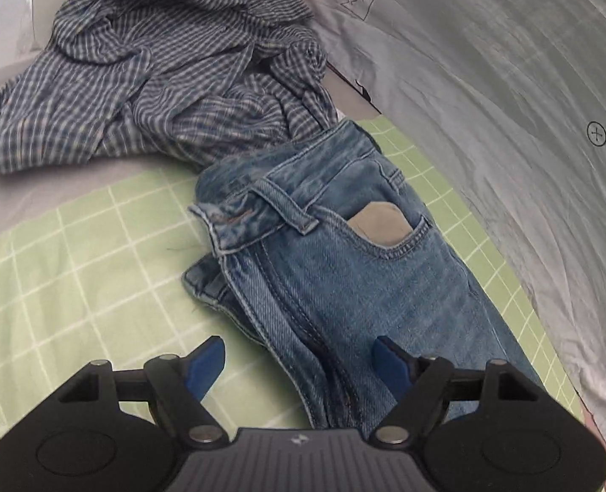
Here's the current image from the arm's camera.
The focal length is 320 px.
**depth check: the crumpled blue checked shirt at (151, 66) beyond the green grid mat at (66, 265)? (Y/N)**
Y.

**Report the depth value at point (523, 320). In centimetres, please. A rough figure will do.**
~31cm.

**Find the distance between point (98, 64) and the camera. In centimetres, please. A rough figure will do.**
~26cm.

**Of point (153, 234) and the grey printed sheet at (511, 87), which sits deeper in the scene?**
The grey printed sheet at (511, 87).

